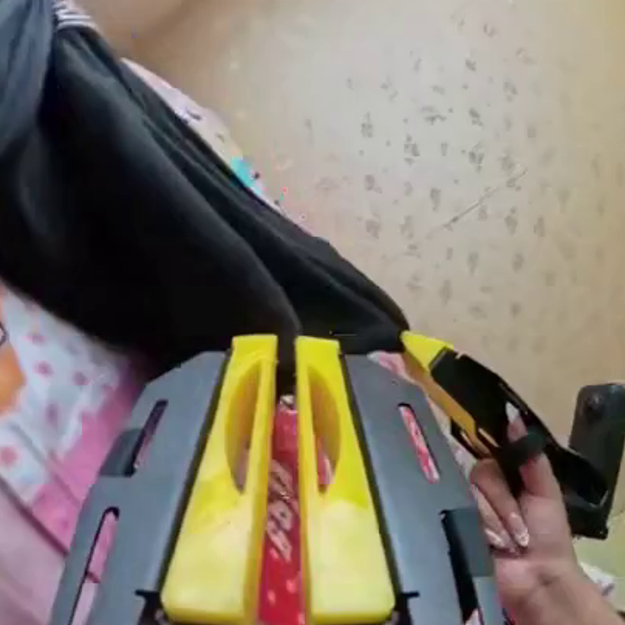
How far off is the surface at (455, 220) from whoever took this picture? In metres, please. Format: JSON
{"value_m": 1.661}

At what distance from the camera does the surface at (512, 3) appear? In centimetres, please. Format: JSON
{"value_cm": 138.7}

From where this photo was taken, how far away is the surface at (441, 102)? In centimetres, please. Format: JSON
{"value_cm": 153.1}

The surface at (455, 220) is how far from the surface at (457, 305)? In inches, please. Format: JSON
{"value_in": 13.6}

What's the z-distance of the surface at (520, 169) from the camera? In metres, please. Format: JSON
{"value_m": 1.590}

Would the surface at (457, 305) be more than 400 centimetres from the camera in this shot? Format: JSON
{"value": false}

